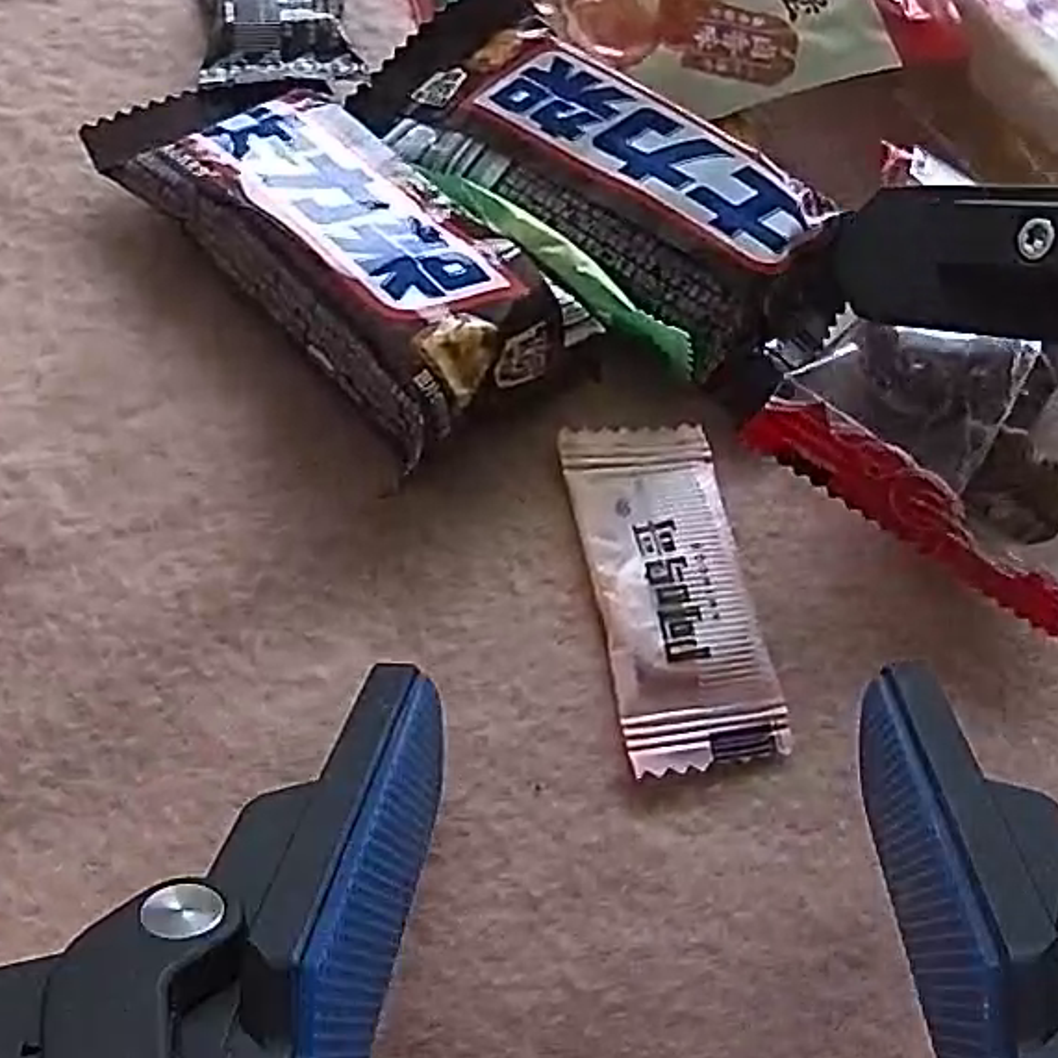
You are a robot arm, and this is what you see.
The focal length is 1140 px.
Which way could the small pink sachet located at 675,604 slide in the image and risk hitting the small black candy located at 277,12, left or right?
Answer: left
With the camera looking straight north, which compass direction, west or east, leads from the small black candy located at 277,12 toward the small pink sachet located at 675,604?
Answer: east
